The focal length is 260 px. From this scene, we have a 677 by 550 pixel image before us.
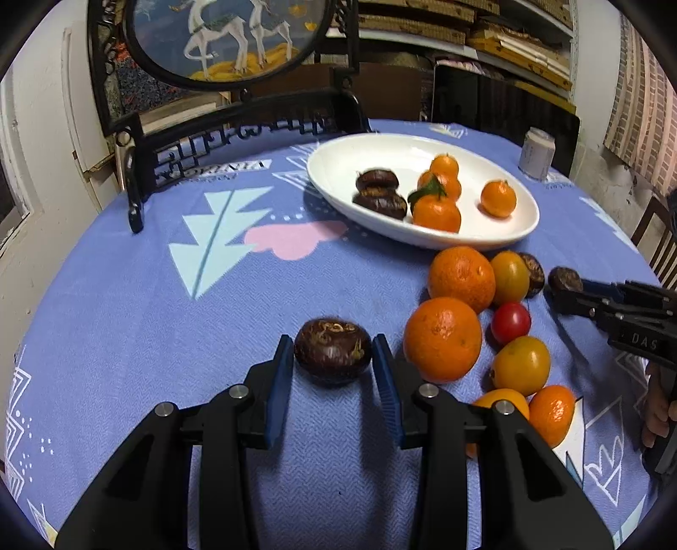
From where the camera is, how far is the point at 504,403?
65mm

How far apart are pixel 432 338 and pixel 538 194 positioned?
378mm

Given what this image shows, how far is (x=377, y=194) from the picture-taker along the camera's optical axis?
20.6 centimetres

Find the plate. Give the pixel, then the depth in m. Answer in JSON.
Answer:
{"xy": [339, 167], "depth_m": 0.286}

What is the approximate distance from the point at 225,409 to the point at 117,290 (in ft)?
0.653

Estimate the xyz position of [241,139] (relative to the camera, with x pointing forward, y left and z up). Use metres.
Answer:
(0.330, 0.139, 0.202)

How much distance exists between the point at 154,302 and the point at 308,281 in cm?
12.5

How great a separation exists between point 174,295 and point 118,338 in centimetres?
6.1

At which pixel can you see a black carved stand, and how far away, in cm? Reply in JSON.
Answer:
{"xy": [237, 127], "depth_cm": 31.0}

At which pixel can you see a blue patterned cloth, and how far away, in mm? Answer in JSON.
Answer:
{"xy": [169, 339], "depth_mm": 147}

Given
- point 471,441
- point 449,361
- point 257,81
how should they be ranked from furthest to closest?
point 257,81
point 449,361
point 471,441

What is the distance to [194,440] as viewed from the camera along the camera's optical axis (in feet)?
0.198

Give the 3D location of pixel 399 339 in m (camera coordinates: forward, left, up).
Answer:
(0.151, -0.039, -0.038)

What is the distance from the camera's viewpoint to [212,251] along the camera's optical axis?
0.206m

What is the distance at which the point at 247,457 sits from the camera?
0.334 ft

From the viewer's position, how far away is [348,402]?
125mm

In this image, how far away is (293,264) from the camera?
19.5 cm

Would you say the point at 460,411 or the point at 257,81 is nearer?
the point at 460,411

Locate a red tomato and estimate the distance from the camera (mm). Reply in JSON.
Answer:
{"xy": [511, 323], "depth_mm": 131}

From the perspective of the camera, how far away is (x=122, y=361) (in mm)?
130

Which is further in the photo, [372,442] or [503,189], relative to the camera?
[503,189]

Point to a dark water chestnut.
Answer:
(332, 351)
